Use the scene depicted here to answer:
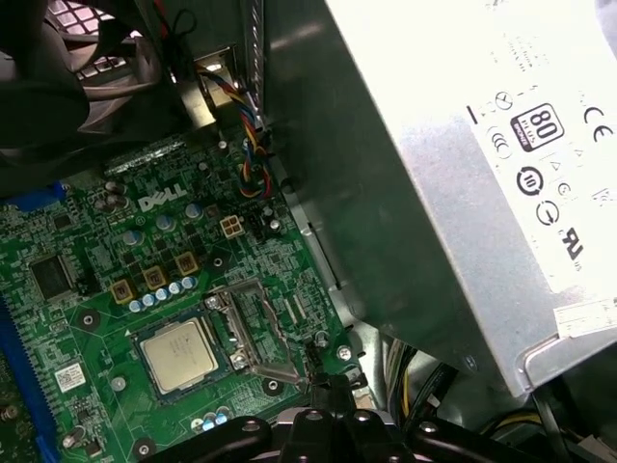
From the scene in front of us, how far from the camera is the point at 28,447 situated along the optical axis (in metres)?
0.178

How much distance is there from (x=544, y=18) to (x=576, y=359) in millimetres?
79

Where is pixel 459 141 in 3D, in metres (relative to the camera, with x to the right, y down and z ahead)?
(0.034, -0.021, 0.085)

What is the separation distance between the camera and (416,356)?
23.1 centimetres

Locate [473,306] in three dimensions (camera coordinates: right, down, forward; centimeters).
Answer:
(3.6, 1.5, 8.2)

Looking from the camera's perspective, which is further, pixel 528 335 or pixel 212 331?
pixel 212 331

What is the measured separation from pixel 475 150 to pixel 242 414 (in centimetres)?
18.6

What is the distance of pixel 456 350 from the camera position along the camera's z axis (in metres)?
0.100

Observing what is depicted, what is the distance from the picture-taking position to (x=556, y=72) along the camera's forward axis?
3.51 inches

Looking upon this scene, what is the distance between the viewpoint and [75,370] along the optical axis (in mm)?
201

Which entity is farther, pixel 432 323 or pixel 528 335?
pixel 432 323

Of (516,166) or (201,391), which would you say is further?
(201,391)

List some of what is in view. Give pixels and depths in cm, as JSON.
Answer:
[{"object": "silvery square cpu", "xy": [175, 354], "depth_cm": 20.2}, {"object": "green motherboard", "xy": [88, 319], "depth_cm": 20.4}]

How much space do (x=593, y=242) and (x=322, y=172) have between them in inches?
3.67

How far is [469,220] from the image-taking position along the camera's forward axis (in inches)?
3.29

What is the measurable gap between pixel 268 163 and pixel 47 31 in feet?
0.401

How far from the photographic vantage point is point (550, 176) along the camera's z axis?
0.284 ft

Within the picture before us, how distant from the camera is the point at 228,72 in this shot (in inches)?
7.93
